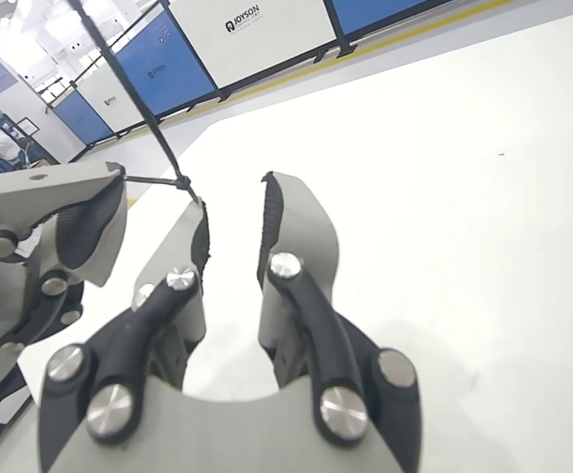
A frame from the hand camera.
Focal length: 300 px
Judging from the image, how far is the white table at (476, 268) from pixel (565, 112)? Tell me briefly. Approximately 16.1 centimetres.
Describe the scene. A grey and black robot gripper is held over a white surface, with part of another gripper visible at the left. A dark cord hangs down near the fingertips. Behind are blue and white partition panels, some with a JOYSON logo, and a yellow line on the floor.
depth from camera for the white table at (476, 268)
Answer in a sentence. The camera is 21.6 centimetres from the white table at (476, 268).
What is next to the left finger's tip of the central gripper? A dark cord with a knot or tie is next to the tip of the left finger.
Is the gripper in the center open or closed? Open
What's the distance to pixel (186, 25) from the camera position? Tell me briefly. 202.0 centimetres.
